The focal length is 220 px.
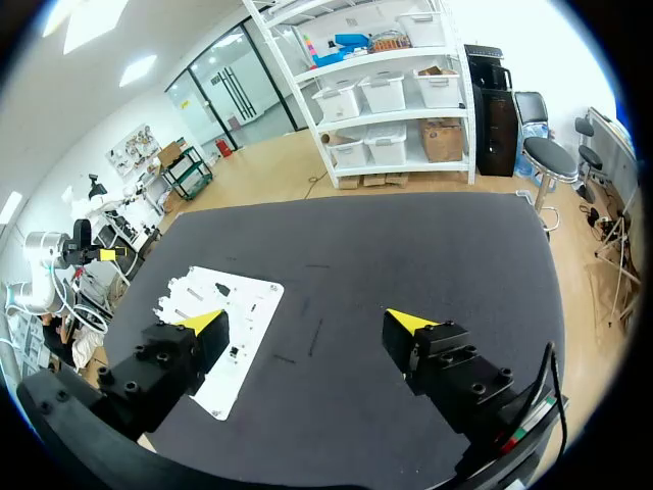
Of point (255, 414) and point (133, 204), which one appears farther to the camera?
point (133, 204)

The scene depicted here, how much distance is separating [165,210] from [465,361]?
150.72 inches

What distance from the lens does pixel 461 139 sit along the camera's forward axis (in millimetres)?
1021

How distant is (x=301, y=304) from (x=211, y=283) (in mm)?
230

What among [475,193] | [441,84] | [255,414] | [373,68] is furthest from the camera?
[373,68]

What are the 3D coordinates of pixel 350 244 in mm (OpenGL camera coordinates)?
(61, -10, -369)

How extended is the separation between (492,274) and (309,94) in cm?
280.1

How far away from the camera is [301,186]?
1.866 meters

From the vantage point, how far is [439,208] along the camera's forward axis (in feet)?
1.124

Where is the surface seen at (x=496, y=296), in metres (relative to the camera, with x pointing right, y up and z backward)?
(0.245, -0.078, -0.206)

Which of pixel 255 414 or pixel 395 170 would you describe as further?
pixel 395 170

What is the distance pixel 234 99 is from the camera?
8.946ft

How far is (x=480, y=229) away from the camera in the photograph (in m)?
0.280

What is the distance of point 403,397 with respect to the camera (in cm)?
18.4

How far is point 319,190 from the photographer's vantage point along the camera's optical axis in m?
1.726

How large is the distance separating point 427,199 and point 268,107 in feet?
10.475

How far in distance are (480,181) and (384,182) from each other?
2.358 feet

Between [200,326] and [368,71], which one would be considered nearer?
[200,326]

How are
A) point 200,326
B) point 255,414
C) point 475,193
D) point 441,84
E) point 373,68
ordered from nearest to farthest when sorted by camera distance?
point 200,326, point 255,414, point 475,193, point 441,84, point 373,68

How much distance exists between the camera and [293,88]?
1.147m

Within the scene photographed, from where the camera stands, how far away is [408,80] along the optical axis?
3.345 ft

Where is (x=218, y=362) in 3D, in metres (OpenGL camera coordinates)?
(-0.160, -0.207, -0.291)

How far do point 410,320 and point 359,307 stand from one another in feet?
0.679
